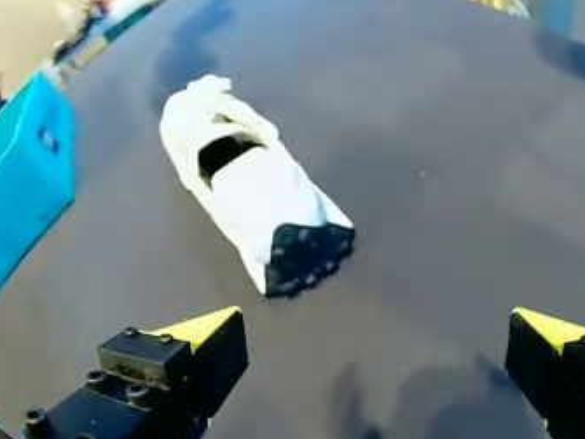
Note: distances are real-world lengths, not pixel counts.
distance the spot at (573, 109) to the spot at (252, 254) - 32.0 cm
the spot at (435, 387) distance from lens - 21.4 cm
real distance the spot at (233, 408) to the spot at (435, 387) - 15.2 cm
